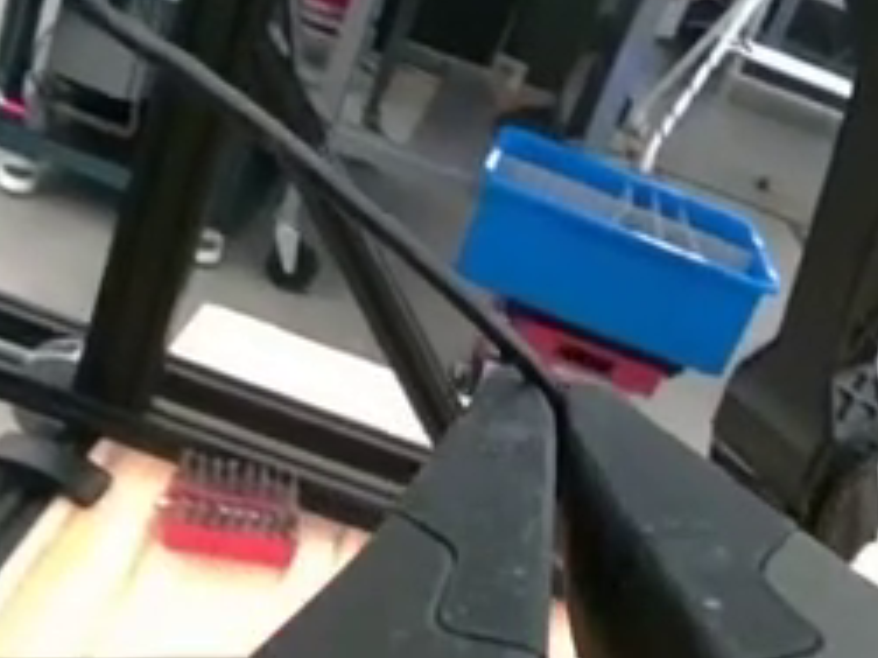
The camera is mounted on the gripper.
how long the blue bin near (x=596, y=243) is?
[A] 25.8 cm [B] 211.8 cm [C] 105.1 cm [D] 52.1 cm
D
